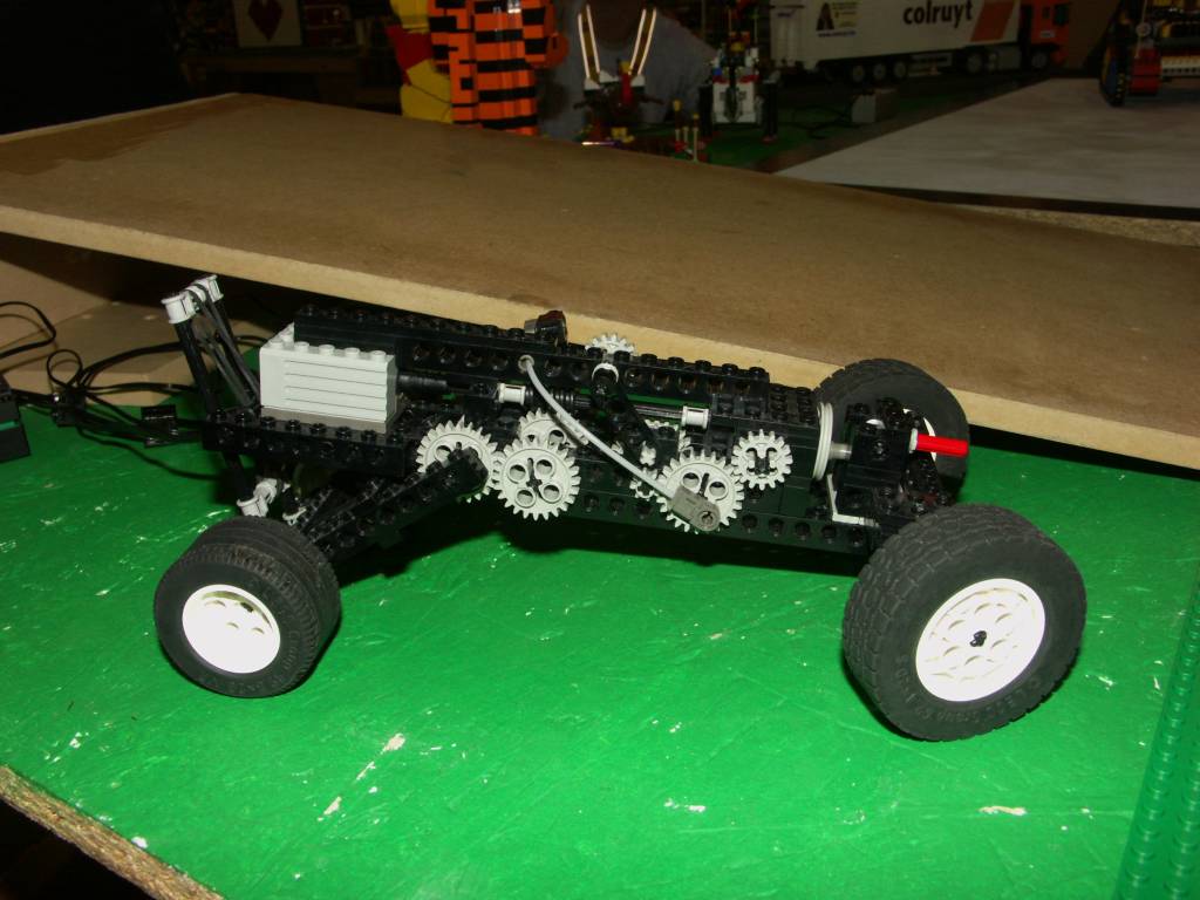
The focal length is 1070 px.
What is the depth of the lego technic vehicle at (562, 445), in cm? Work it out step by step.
Edge pixels: (170, 566), (1087, 619)
Physical size: about 29.2 cm
Size in pixels = sqrt((1087 - 170)^2 + (619 - 566)^2) = 919 px
Distance = focal length * physical size / size in pixels = 1070 * 29.2 / 919 = 34.0 cm
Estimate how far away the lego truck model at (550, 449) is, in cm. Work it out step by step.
Edge pixels: (167, 568), (1085, 625)
Physical size: about 29.2 cm
Size in pixels = sqrt((1085 - 167)^2 + (625 - 568)^2) = 920 px
Distance = focal length * physical size / size in pixels = 1070 * 29.2 / 920 = 34.0 cm
